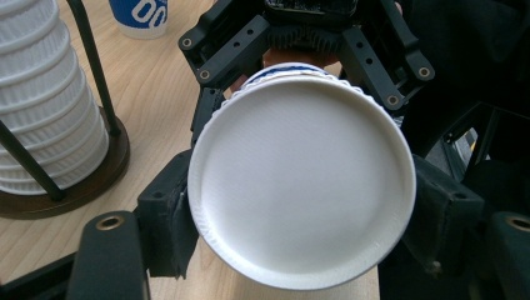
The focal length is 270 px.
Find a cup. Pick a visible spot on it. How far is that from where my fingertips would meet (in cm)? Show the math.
Where the fingertips would meet: pixel (290, 165), depth ≈ 11.2 cm
Cup: pixel (140, 15), depth ≈ 30.6 cm
Ahead = object depth − fingertip depth = 30.6 − 11.2 = 19.4 cm
Right of the fingertips ≈ -15.2 cm
Down from the fingertips ≈ -15.9 cm
Total distance = √(ahead² + right² + down²) = √(19.4² + (-15.2)² + (-15.9)²) = 29.3 cm
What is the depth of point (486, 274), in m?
0.060
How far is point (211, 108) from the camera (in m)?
0.130
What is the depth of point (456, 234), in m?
0.067
